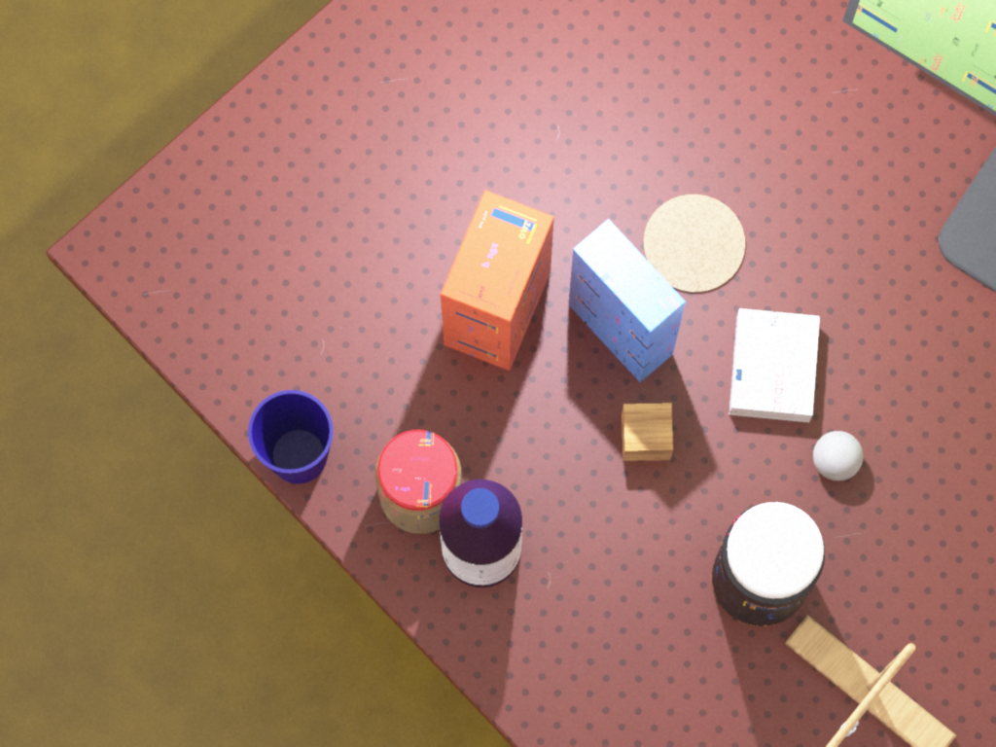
**What's the depth to the jar at (416,480) in m?**
2.27

**Let me know whether the bottle at (480,533) is farther from the camera than 4 m.**
no

**Estimate the camera's range to the point at (140,63). Use m.**
3.28

